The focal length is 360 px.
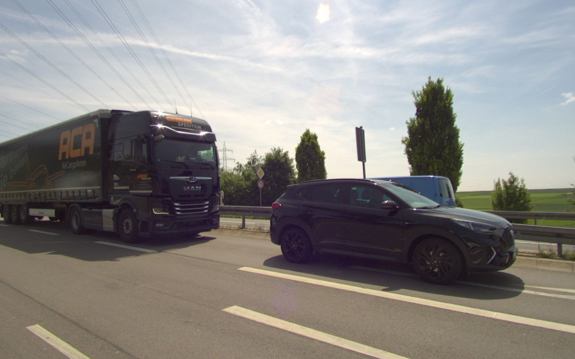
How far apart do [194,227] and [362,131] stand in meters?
5.45

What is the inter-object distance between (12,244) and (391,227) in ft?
35.4

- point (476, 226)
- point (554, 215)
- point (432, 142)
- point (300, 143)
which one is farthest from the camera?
point (300, 143)

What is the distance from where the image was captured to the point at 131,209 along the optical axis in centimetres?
1076

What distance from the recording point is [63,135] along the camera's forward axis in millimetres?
12660

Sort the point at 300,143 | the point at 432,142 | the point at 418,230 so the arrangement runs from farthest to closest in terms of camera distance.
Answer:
the point at 300,143 → the point at 432,142 → the point at 418,230

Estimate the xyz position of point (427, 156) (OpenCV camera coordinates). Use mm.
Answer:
(8915, -1421, 24085)

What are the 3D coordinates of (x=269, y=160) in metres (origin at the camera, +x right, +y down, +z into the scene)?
(-2.71, -2.80, 53.45)

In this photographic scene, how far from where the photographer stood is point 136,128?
9.81m

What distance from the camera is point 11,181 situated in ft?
53.5

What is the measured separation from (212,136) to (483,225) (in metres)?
7.81

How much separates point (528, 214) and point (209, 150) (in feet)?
46.7

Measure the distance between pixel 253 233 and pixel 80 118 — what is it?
275 inches

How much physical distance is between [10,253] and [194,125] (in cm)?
571

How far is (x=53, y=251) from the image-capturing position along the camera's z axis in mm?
8945

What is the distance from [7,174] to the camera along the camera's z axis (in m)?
16.8

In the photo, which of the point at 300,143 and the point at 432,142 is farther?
the point at 300,143

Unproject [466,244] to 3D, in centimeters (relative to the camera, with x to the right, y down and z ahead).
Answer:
(259, 91, 545)

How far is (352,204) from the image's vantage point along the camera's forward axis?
6.69 metres

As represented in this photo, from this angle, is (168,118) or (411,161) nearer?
(168,118)

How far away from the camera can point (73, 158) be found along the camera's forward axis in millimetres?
12250

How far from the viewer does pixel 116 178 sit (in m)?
10.4

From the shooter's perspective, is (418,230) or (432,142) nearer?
(418,230)
